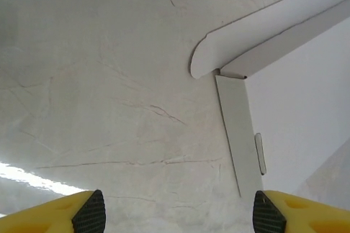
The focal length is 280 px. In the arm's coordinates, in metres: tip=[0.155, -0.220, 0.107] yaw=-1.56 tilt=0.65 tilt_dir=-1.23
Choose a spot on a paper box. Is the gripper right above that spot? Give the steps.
Paper box: pixel (310, 91)
Going straight down, the gripper lands at: (85, 128)
Error right in the image: about 0.175 m
Error up in the image: about 0.004 m
Image right, in the arm's axes = (cos(yaw), sin(yaw)) = (cos(-1.56), sin(-1.56)) = (0.011, -1.000)
Image up, in the arm's axes = (-sin(yaw), cos(yaw)) = (1.000, 0.011)
Move = error right * image right + error up * image up = 0.175 * (0.011, -1.000) + 0.004 * (1.000, 0.011) = (0.006, -0.175) m
Goal = tip + move = (0.155, -0.220) + (0.006, -0.175) = (0.161, -0.395) m
Length of the move = sqrt(0.006^2 + (-0.175)^2) = 0.175 m
Lined up (within 0.02 m)? 0.175 >= 0.02, so no
